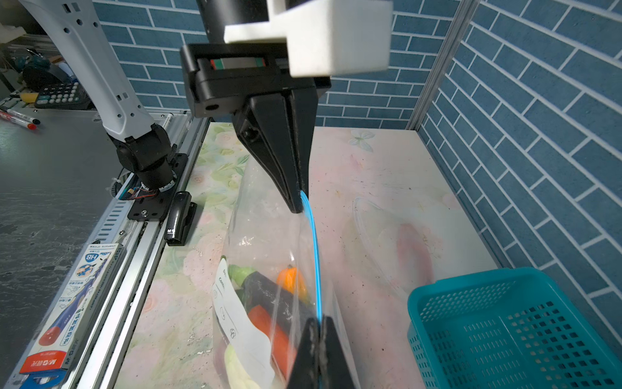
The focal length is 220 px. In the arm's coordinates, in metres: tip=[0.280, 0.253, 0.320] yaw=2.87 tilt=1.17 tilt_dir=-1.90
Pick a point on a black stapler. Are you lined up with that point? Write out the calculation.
Black stapler: at (182, 211)
Spot straight below the gripper: (287, 379)
Offset right in the picture ~ -0.232 m
Offset up in the picture ~ 0.252 m
Picture right, in the arm's axes = (cos(yaw), sin(yaw)) = (cos(2.87), sin(2.87)) = (-0.963, 0.268)
Picture up, in the arm's axes = (-sin(yaw), cos(yaw)) = (-0.268, -0.963)
Move = offset right * picture right + offset up * picture up = -0.232 * (-0.963, 0.268) + 0.252 * (-0.268, -0.963) = (0.156, -0.305) m
Target = tip + move = (0.280, 0.253) + (0.156, -0.305) = (0.436, -0.052) m
Distance to move = sqrt(0.156**2 + (-0.305)**2) = 0.343 m
Lined up (within 0.02 m)? 0.343 >= 0.02, so no
